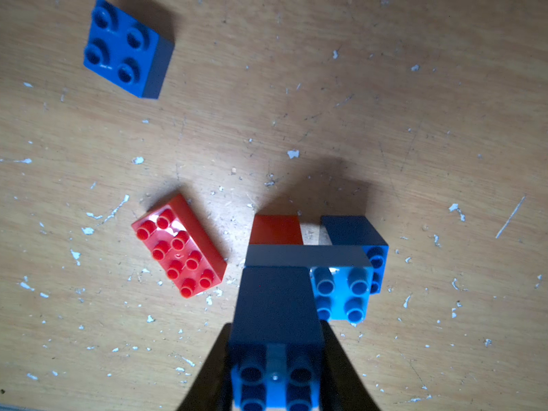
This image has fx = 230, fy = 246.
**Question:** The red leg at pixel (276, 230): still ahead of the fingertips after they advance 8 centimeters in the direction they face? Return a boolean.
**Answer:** False

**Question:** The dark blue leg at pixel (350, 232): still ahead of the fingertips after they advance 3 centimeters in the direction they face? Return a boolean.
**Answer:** True

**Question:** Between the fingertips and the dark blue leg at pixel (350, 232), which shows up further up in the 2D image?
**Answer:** The dark blue leg at pixel (350, 232).

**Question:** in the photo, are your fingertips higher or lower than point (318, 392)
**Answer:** Higher.

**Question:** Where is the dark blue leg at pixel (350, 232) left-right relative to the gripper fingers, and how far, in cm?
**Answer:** Right by 5.1 centimeters.

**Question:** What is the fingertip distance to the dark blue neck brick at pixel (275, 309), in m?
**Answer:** 0.021 meters.

